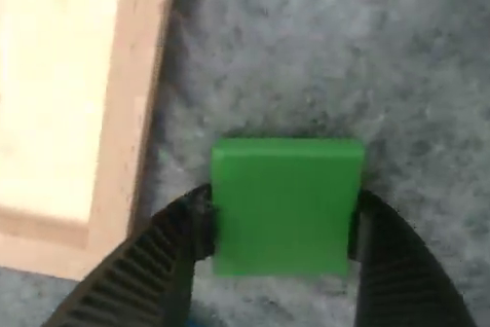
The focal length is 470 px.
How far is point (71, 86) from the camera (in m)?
0.110
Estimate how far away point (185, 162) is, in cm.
11.8
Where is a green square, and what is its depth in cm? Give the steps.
Pixel: (287, 207)
Edge pixels: (214, 206), (355, 206)
Apparent size = 355 - 214 = 141 px
Physical size: about 3.3 cm
Distance = focal length * physical size / apparent size = 470 * 3.3 / 141 = 11.0 cm
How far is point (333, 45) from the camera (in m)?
0.109
